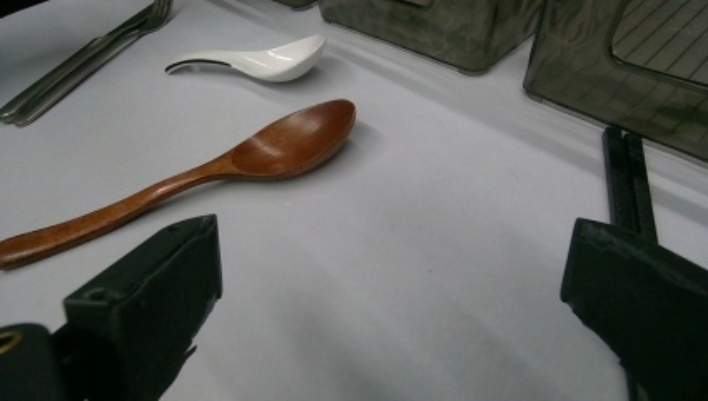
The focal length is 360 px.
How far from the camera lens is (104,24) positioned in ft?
1.18

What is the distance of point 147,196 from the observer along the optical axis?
17.3cm

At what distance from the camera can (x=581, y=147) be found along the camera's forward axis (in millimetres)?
166

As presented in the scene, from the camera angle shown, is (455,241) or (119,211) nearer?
(455,241)

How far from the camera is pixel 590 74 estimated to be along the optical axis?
0.533 feet

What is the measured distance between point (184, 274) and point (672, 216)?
0.17 m

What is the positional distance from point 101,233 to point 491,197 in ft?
0.59

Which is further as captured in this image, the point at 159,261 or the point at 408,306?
the point at 408,306

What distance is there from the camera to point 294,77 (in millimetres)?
226

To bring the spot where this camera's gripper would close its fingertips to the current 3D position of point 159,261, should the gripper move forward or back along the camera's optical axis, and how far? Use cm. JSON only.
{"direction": "back", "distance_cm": 5.1}

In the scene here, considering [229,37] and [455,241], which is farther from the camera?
[229,37]

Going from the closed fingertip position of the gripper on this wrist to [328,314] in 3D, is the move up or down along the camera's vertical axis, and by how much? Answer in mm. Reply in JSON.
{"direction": "down", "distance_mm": 35}

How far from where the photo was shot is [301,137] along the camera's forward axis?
6.91 inches

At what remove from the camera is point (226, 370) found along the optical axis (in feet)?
0.41

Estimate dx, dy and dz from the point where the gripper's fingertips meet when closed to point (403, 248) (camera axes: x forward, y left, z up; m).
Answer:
(0.034, -0.011, -0.013)

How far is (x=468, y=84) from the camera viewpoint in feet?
0.68

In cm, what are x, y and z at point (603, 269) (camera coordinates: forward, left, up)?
(7.2, -5.0, -1.4)

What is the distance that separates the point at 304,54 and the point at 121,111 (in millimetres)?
135

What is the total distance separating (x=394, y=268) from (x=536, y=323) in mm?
52

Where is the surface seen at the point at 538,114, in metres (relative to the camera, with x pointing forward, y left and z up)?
(0.184, -0.094, 0.044)

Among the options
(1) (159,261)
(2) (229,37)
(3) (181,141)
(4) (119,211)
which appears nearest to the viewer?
(1) (159,261)

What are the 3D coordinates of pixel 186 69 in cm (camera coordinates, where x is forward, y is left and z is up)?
(27.2, 12.6, 9.9)

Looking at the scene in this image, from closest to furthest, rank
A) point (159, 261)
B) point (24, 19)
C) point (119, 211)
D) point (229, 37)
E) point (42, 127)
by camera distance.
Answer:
point (159, 261) → point (119, 211) → point (42, 127) → point (229, 37) → point (24, 19)

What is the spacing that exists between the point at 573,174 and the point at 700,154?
4.9cm

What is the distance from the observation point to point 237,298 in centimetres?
14.2

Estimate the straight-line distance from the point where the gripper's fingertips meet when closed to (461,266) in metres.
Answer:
0.04

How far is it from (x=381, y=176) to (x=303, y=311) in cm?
7.3
